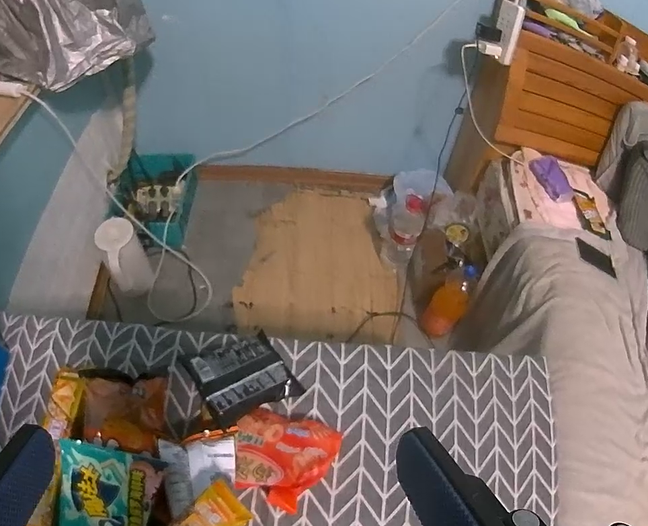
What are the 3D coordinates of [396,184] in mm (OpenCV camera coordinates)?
(265, -279, 1452)

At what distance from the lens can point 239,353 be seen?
1.346 feet

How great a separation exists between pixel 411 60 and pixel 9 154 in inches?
44.03

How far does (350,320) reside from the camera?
1.270 metres

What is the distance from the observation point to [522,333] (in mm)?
894

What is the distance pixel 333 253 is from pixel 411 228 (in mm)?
302

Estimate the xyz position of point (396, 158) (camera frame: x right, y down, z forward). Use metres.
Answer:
(0.277, -0.382, 1.481)

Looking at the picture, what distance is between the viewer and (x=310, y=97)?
127.4 cm

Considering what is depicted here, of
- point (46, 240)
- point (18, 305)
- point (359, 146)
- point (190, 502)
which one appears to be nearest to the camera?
point (190, 502)

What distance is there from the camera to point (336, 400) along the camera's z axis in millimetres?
430

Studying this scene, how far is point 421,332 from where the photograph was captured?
127.1cm

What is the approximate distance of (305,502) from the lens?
0.363 meters

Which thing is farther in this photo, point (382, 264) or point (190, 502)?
point (382, 264)

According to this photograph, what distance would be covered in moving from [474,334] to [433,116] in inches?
28.09

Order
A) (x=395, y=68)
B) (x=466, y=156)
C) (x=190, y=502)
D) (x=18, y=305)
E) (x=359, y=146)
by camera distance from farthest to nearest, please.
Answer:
(x=359, y=146) → (x=466, y=156) → (x=395, y=68) → (x=18, y=305) → (x=190, y=502)

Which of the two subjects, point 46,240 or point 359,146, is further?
point 359,146

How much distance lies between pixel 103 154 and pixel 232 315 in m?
0.691

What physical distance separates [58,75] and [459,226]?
1.132 m

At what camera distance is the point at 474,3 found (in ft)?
3.199

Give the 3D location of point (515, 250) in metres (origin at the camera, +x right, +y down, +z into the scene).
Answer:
(0.498, -0.045, 0.996)

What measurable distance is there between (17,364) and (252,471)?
12.77 inches

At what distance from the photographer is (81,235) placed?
3.575 feet

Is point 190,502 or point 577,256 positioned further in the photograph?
point 577,256
